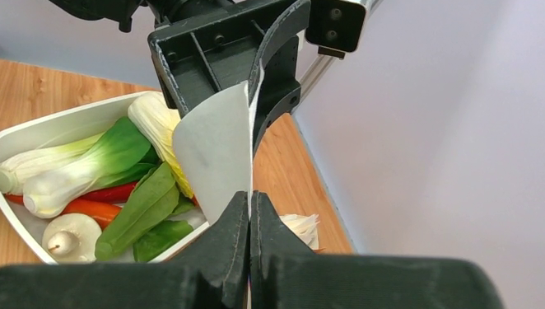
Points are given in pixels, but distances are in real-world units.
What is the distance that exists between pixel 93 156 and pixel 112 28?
13.23 inches

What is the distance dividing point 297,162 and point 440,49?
1.305 feet

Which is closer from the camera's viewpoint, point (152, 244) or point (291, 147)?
point (152, 244)

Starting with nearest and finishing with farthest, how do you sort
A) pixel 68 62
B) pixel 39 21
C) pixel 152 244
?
pixel 152 244, pixel 39 21, pixel 68 62

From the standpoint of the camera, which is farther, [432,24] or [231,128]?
[432,24]

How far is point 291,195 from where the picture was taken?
809 millimetres

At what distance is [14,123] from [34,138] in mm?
103

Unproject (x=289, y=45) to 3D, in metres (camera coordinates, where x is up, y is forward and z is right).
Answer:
(0.076, 0.251, 0.011)

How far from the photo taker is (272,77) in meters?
0.267

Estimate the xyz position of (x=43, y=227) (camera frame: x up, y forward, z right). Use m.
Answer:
(-0.100, 0.462, -0.316)

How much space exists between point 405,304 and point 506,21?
753 millimetres

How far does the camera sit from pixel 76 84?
68.3 cm

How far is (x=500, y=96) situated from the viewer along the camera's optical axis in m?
0.625

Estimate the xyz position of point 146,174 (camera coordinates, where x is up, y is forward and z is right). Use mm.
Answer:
(-33, 574, -209)

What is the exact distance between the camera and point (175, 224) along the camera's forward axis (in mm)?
554

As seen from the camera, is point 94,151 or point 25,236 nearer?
point 25,236

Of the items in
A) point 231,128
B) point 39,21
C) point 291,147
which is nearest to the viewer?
point 231,128

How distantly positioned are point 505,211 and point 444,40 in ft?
1.113

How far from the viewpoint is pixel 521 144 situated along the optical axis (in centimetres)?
59.4

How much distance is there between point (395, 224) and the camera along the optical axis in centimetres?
75.6

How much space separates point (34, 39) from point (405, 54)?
76.5cm

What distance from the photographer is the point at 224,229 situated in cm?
10.0

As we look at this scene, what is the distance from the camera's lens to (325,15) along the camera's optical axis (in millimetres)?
260
